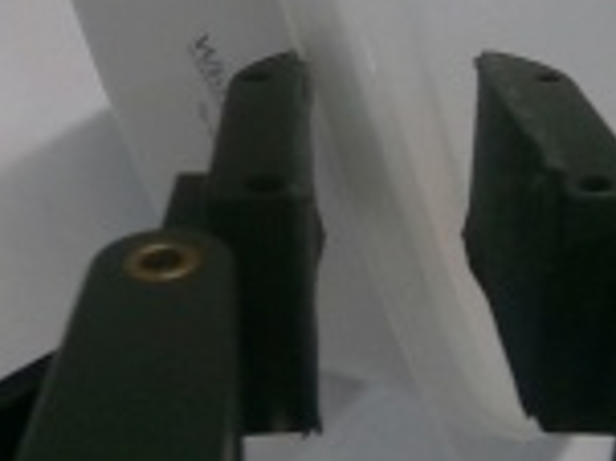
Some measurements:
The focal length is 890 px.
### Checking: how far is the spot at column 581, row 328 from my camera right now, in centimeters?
Around 8 cm.

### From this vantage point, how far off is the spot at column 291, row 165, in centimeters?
Close to 8 cm.

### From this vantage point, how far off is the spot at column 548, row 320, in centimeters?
8 cm from the camera.

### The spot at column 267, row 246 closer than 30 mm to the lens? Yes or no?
no

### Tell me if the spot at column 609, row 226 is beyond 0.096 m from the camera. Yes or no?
no

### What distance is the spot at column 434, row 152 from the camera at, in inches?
Estimated at 4 in.

